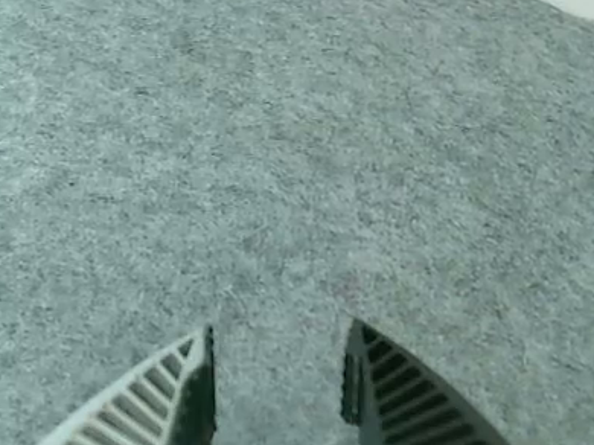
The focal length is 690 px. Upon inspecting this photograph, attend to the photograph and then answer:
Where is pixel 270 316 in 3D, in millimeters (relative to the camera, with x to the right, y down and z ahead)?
(-9, 31, 227)

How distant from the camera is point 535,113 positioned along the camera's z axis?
13.56 inches

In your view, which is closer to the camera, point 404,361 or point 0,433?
point 404,361

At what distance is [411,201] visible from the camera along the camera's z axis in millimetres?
281

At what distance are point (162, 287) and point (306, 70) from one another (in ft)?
0.454

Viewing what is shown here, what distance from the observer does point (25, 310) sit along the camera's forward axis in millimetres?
205

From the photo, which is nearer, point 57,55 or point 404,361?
point 404,361

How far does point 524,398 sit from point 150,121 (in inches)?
6.71

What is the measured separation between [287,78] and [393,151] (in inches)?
2.29

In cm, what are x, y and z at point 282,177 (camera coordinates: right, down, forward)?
(-0.6, -1.8, 26.9)

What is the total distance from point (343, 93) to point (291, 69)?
26 millimetres

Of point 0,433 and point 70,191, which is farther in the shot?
point 70,191

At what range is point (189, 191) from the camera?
0.824 ft

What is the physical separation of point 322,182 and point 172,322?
89mm

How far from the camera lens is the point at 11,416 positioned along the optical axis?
185mm

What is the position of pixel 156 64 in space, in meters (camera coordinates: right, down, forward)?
(-0.060, -0.067, 0.291)

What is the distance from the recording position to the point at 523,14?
40.3 cm

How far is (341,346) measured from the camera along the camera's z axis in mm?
228

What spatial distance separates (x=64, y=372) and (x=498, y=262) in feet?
0.549

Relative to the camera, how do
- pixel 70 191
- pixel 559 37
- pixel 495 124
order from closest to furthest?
pixel 70 191
pixel 495 124
pixel 559 37

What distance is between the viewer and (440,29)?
0.369 metres

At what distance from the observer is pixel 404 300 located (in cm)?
24.7

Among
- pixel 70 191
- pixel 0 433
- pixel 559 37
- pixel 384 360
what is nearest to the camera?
pixel 384 360
